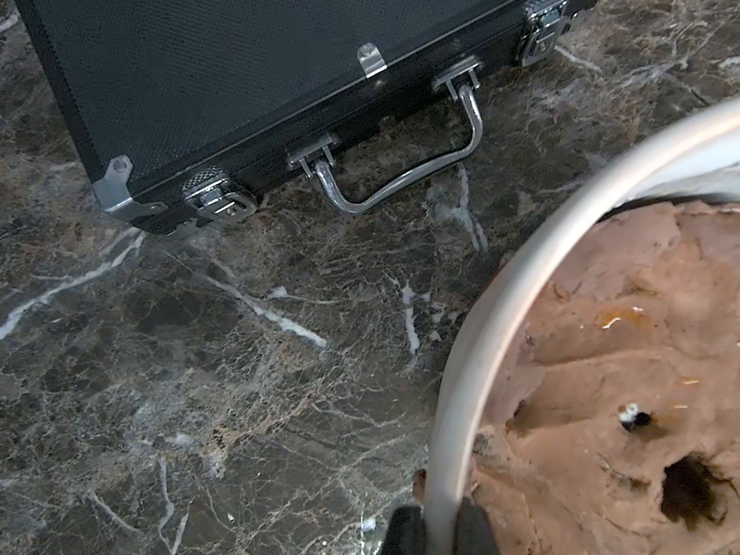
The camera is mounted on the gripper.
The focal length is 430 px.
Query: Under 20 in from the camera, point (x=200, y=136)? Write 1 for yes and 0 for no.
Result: 1
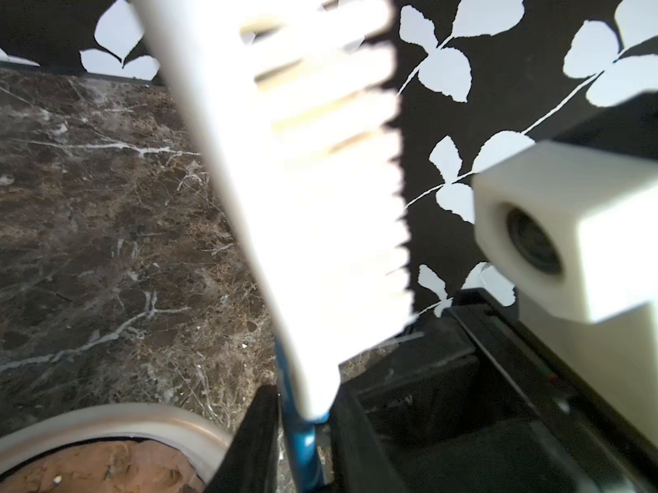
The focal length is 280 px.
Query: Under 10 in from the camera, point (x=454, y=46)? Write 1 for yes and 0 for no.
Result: 0
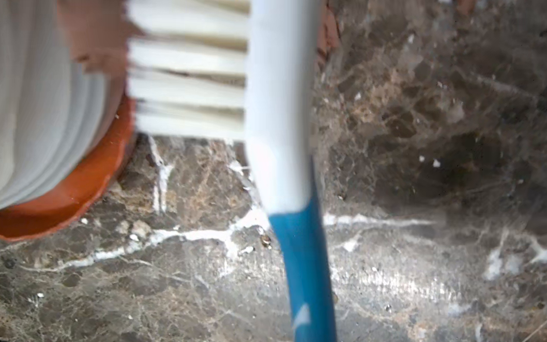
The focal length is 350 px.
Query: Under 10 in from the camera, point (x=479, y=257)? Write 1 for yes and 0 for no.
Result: 1
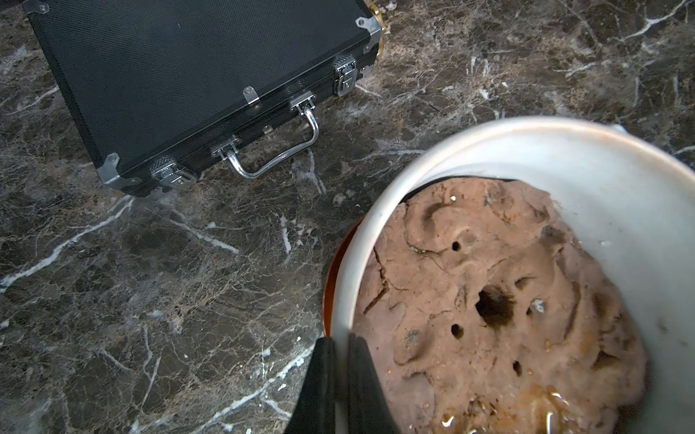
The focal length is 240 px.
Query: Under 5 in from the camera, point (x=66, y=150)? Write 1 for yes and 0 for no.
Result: 0
